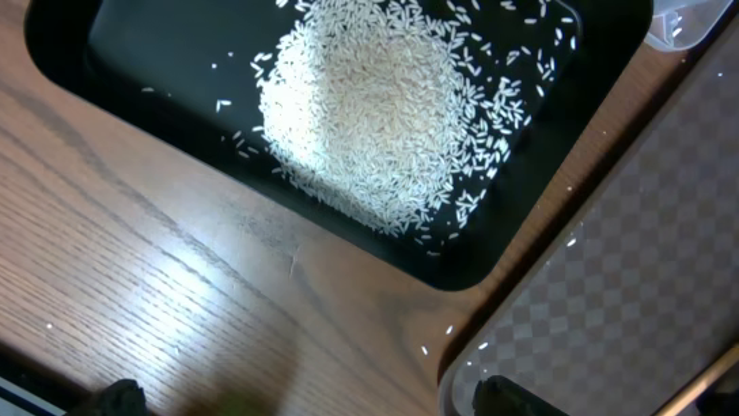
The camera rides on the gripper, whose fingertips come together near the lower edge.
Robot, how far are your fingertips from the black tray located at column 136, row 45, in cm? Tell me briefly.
The gap is 23.3 cm.
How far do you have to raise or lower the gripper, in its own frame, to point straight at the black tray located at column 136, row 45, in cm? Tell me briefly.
Move the gripper 6.5 cm up.
